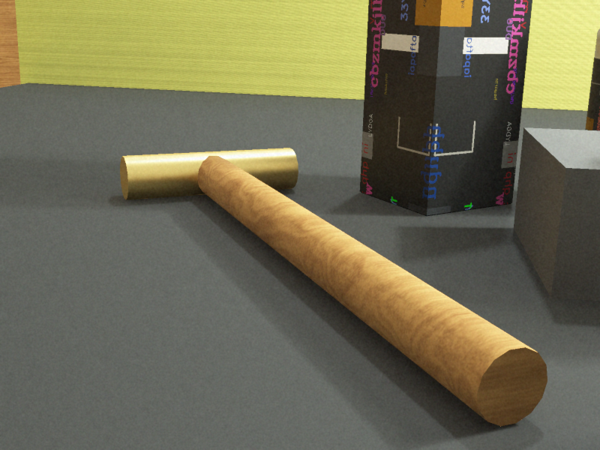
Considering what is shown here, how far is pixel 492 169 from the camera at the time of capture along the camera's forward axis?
486 millimetres

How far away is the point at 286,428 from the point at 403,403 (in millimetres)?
40

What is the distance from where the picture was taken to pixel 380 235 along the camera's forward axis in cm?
42.8

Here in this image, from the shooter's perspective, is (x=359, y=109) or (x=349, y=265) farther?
(x=359, y=109)

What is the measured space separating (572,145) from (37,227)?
0.278 metres

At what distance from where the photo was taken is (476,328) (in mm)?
242

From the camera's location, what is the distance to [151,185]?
1.580 ft

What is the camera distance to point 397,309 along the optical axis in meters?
0.271

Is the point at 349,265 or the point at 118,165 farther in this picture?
the point at 118,165

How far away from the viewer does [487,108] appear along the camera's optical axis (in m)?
0.472

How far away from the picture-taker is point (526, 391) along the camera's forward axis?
0.234 metres

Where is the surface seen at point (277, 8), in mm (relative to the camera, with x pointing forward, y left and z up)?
(1028, 30, 280)

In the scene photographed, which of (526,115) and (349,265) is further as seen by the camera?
(526,115)

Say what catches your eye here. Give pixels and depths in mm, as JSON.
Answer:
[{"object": "hammer", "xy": [355, 276], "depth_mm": 301}]

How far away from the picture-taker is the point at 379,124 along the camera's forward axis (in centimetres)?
49.6

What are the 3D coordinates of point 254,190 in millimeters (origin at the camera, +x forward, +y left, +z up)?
(416, 24, 18)

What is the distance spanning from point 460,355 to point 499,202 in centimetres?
27.6

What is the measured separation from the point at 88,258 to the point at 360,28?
71.1cm
